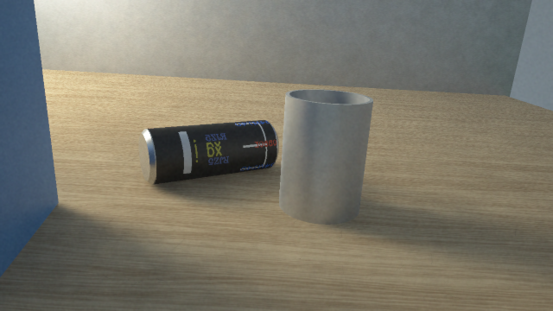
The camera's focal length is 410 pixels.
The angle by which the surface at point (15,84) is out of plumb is 0 degrees.
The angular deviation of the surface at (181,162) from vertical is 1 degree.
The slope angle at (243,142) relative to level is 63 degrees.
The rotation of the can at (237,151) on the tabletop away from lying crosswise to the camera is 30 degrees.
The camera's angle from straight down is 72 degrees.
